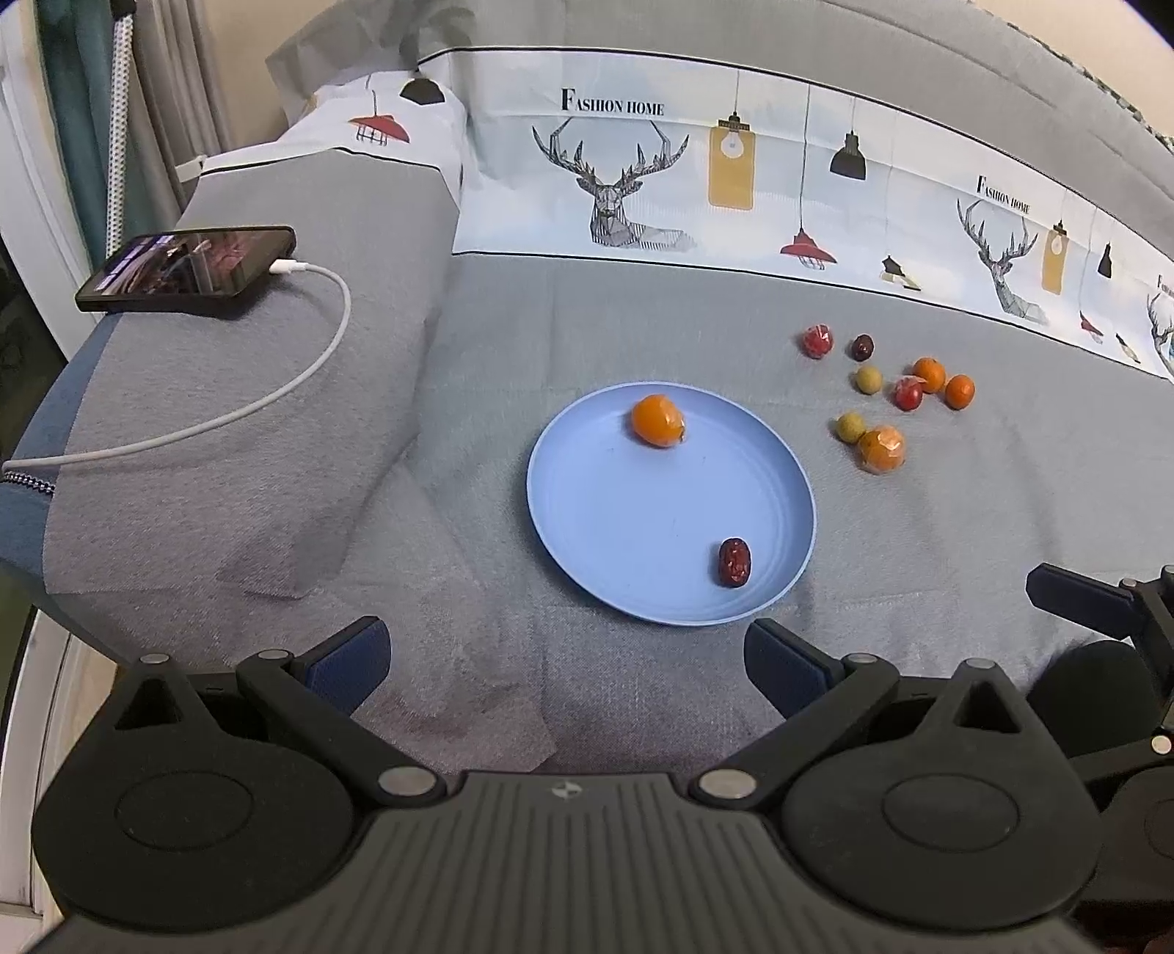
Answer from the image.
> If you set the orange fruit at x=658, y=422 next to the blue plate at x=633, y=518 on a table, which would be smaller? Return JSON.
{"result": "orange fruit"}
> Horizontally in the photo, is the path from the blue plate at x=633, y=518 to the dark phone at x=193, y=269 to the right or to the left? Return JSON.
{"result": "left"}
> does moving the orange fruit at x=658, y=422 to the dark phone at x=193, y=269 mean bringing it closer to the camera or farther from the camera? Return JSON.
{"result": "closer"}
> Which way, left or right, should the speckled yellow fruit at x=850, y=428 be dragged across the image to reach the blue plate at x=633, y=518? Return JSON.
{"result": "left"}
> Getting the speckled yellow fruit at x=850, y=428 to the orange fruit at x=658, y=422 means moving it which way on screen, right or left? Return JSON.
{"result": "left"}
> If the robot picked up the dark red date at x=735, y=555, which horizontal direction would it need to carry it to reach the dark phone at x=193, y=269? Return JSON.
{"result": "left"}
